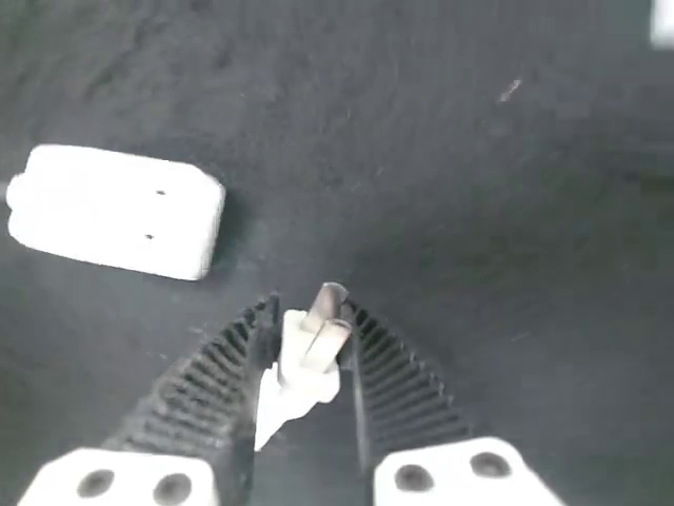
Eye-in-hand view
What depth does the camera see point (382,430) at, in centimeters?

roughly 8.4 cm

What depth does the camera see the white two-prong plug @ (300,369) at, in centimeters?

roughly 11.5 cm

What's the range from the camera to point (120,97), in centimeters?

roughly 14.5 cm

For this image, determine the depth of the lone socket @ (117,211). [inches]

roughly 5.3 in

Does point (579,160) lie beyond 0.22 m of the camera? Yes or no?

no

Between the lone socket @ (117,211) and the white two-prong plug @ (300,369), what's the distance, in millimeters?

roughly 68 mm

